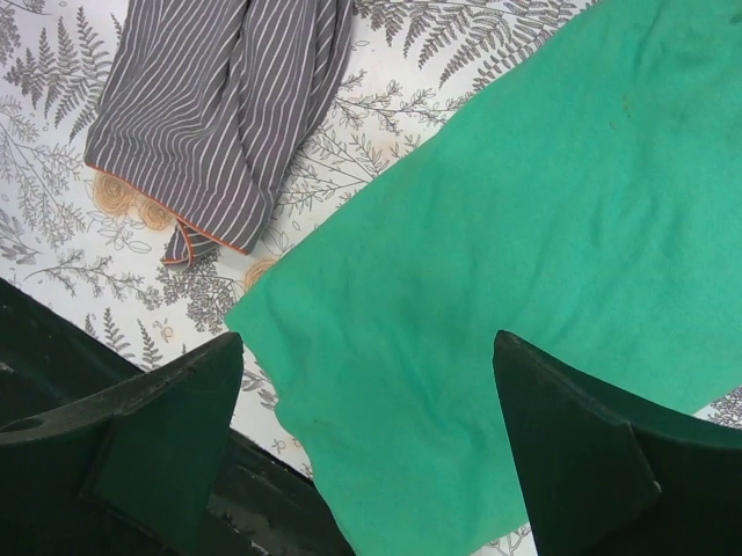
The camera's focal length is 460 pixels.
Input: Check whether the orange hem at column 96, row 168 sits less than 0.61 m away from the jaw tips. Yes or no?
Output: yes
Input: State whether the striped cloth at column 220, row 86 appears left or right of the gripper.
Output: left
Input: Looking down the gripper's axis, how far ahead of the tips is the striped cloth at column 220, row 86?
Output: 0.205 m
